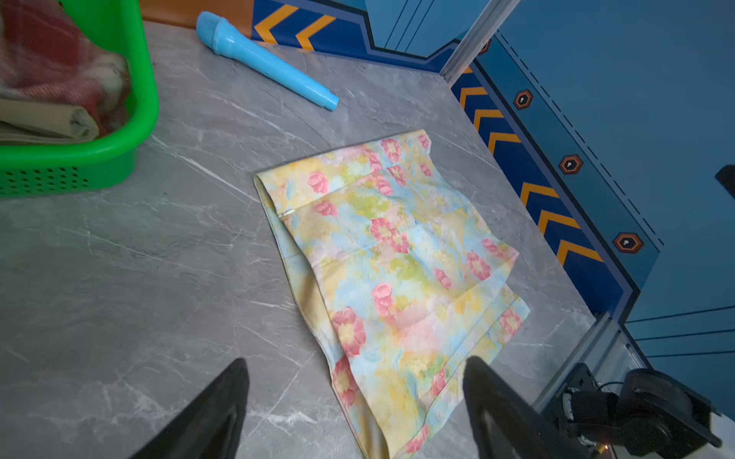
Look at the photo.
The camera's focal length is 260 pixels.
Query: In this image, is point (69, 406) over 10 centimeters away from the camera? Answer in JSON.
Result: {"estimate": true}
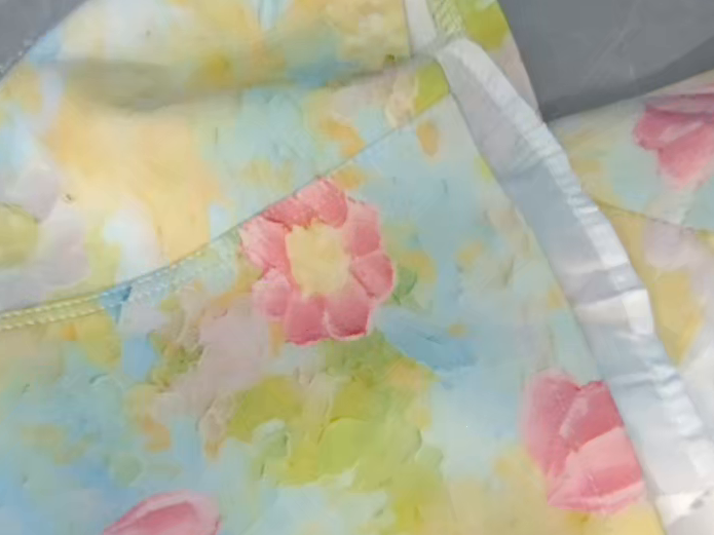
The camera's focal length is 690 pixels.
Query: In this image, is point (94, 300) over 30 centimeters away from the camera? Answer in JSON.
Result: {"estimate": false}
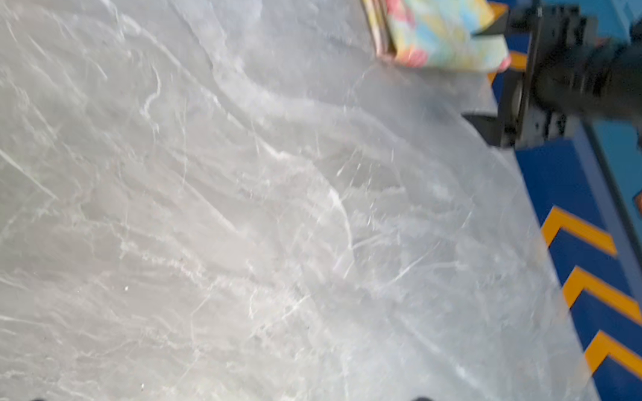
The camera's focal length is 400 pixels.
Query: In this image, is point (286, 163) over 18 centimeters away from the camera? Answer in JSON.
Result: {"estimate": true}
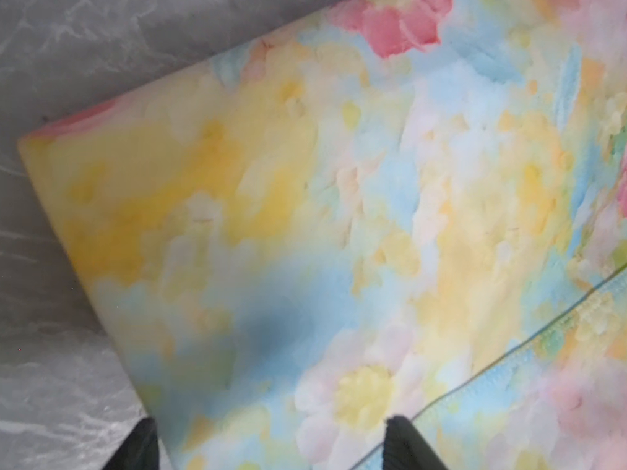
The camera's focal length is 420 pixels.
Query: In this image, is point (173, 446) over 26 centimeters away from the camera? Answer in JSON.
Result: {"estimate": false}
